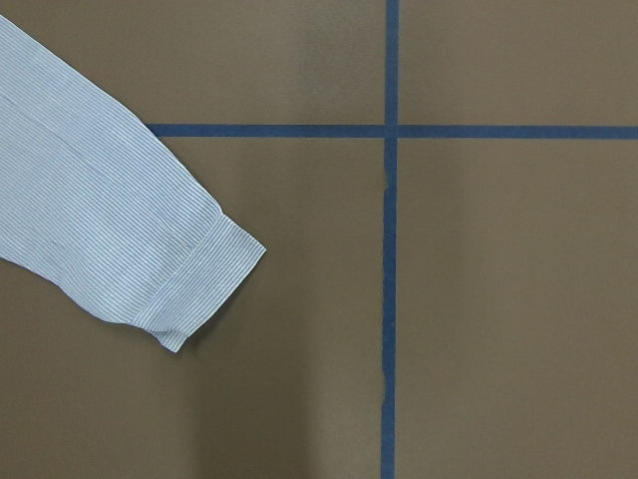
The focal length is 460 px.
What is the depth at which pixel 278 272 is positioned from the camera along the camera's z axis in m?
0.352

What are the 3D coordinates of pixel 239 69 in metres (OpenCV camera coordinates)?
(-0.063, -0.133, 0.364)

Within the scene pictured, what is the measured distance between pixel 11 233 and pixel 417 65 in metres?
0.343

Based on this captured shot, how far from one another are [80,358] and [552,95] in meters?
0.414

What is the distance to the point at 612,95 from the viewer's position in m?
0.352

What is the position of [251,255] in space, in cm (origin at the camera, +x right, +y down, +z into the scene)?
(-5.2, 1.4, 35.0)

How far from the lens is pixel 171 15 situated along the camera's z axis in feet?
1.210

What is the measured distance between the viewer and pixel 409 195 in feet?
1.155

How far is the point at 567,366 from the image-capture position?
33.9 centimetres

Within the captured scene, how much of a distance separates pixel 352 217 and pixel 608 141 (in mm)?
203

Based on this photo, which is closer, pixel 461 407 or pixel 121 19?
pixel 461 407

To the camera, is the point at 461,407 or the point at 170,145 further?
the point at 170,145

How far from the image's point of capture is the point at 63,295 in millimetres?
356

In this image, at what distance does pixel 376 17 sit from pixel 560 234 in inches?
8.62

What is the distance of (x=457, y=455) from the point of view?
1.104 ft

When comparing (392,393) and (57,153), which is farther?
(57,153)

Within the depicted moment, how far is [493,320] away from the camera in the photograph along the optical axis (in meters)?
0.343

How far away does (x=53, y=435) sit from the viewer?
348mm

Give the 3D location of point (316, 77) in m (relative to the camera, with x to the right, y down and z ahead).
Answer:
(-0.003, -0.126, 0.361)

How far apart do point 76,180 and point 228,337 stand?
173 millimetres

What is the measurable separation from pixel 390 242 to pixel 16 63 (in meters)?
0.332
